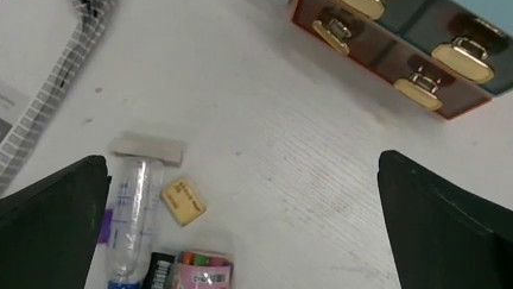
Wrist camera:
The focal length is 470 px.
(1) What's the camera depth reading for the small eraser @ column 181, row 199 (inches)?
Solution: The camera is 14.3 inches from the small eraser @ column 181, row 199.
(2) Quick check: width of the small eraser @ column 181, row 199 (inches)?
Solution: My estimate is 1.0 inches.
